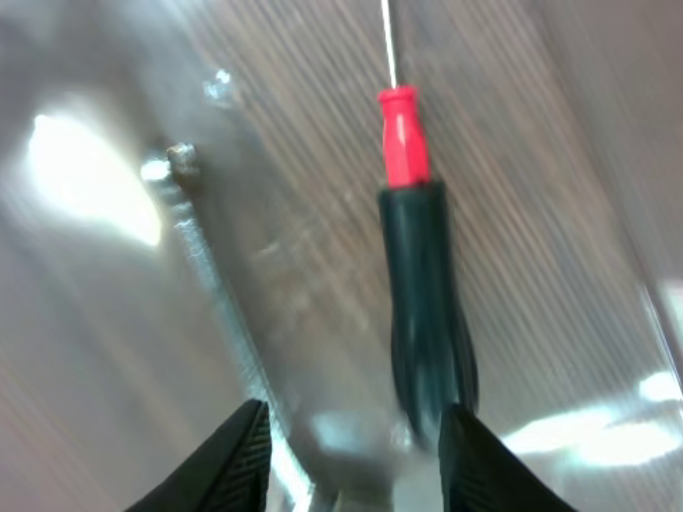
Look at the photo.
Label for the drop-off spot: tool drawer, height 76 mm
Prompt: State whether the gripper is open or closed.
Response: The gripper is open.

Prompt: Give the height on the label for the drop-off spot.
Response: 76 mm

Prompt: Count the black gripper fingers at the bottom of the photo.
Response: two

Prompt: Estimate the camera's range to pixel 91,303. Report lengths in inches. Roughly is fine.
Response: Pixel 91,303 lies at roughly 6 inches from the camera.

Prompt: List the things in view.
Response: a screwdriver, a long silver metal tool, gripper fingers, a brown wood-grain surface

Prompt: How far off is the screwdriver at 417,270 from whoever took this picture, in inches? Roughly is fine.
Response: In this image, the depth of the screwdriver at 417,270 is roughly 5 inches.

